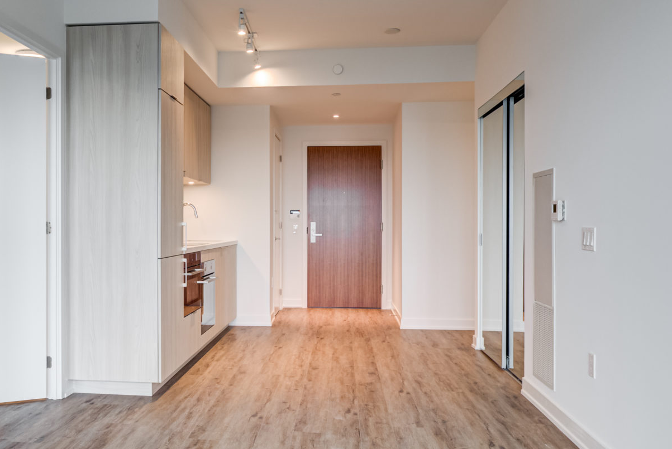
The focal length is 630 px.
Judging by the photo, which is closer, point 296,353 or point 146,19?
point 146,19

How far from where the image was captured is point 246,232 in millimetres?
6401

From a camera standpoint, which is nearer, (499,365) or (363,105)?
(499,365)

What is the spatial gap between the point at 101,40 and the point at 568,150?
2731 millimetres

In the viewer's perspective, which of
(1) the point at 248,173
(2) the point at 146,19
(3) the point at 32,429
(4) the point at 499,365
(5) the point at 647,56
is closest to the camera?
(5) the point at 647,56

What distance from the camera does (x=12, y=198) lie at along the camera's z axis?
3500 mm

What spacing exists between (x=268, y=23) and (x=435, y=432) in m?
3.20

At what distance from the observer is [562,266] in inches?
135

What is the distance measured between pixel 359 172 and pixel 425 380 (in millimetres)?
3939

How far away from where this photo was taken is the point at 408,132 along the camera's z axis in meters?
6.49

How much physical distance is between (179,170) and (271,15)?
1.38m

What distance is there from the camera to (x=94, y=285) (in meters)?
3.69

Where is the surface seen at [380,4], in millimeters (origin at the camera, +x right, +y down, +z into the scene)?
(274, -1539, 4478)

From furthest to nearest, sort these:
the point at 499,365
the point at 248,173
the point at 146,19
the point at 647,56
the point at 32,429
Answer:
1. the point at 248,173
2. the point at 499,365
3. the point at 146,19
4. the point at 32,429
5. the point at 647,56

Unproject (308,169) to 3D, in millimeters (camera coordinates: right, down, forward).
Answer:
(-400, -691, 7877)

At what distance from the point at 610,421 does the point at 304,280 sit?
5195mm

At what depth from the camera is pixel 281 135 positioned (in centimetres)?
769

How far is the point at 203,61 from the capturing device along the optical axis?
487 cm

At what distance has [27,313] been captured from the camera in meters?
3.53

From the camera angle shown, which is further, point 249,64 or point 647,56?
point 249,64

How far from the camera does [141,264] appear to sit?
12.1 ft

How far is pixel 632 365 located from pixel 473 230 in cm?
368

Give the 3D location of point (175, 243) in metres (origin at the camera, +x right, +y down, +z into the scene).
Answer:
(-1.09, 0.13, 4.07)
